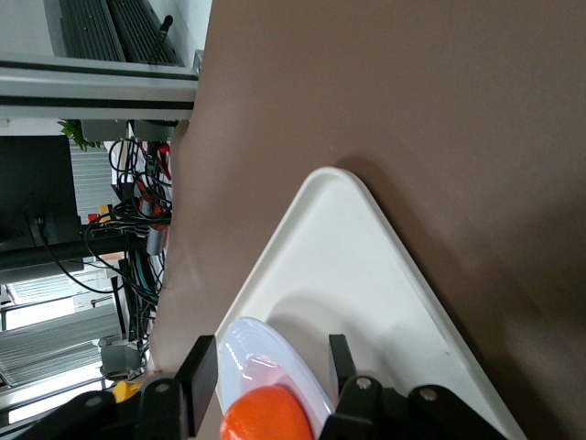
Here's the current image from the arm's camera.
depth at the plate at <252, 352>:
258 mm.
pixel <224, 351> distance from viewpoint:
287 mm.
distance camera to pixel <249, 185>:
317 mm.
Distance (the plate at <252, 352>, pixel <380, 129>):
179 mm.
lens-to-pixel <380, 129> distance:
180 mm.
distance from pixel <271, 179> to pixel <224, 351>:
144 mm.
